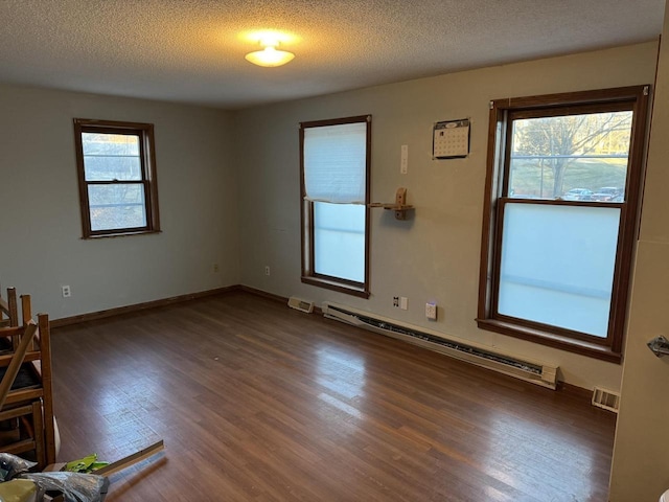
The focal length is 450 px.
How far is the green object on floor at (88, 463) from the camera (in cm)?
220.1
